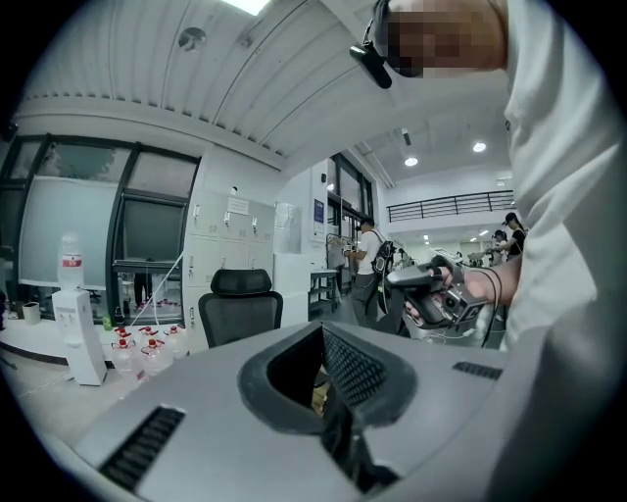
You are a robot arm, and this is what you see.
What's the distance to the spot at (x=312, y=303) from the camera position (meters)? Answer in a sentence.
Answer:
The spot at (x=312, y=303) sits about 2.66 m away.
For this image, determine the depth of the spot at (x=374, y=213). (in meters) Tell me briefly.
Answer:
Close to 6.02 m.
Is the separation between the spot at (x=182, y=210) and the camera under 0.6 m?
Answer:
No
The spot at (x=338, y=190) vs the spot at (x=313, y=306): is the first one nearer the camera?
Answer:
No
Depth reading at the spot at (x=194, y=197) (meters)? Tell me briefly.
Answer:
About 1.05 m.
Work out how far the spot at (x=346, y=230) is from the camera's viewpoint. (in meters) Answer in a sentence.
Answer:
It's roughly 4.35 m from the lens.
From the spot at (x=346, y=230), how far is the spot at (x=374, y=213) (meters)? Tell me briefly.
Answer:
Close to 2.54 m.
